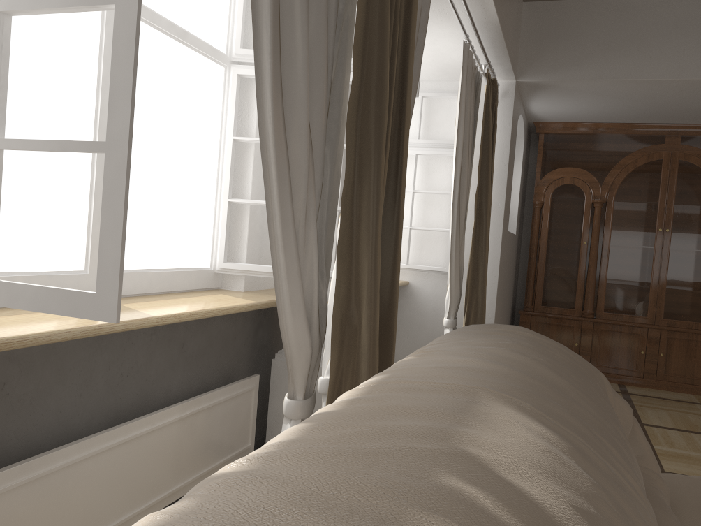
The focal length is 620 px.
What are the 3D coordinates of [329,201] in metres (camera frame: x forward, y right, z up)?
(1.76, -0.06, 0.18)

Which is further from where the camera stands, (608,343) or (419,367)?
(608,343)

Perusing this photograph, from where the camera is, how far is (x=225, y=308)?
217cm

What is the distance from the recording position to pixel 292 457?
496mm

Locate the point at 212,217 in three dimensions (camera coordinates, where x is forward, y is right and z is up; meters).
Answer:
(2.71, -0.60, 0.20)

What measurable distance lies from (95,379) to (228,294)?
0.76 meters

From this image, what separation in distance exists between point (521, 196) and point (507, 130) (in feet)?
4.79

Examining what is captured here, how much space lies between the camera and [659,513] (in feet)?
3.50

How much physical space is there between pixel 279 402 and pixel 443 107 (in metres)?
2.70

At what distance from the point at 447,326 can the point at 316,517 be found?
3.67m

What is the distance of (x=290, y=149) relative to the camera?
147 cm

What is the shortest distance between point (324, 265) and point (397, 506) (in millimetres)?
1376

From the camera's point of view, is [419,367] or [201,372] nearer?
[419,367]

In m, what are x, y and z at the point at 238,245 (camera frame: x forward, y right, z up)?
(2.78, -0.50, 0.08)

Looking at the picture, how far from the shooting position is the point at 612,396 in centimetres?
135

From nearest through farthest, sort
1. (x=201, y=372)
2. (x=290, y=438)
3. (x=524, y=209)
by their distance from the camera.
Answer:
1. (x=290, y=438)
2. (x=201, y=372)
3. (x=524, y=209)

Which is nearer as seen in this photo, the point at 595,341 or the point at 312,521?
the point at 312,521

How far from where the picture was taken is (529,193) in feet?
20.7

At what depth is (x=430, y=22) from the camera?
3414mm

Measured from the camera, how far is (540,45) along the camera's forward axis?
436 cm

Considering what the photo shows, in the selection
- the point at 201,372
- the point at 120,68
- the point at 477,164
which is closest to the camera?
the point at 120,68

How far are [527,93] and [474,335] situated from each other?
391 centimetres

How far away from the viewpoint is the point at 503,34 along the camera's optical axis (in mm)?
3532
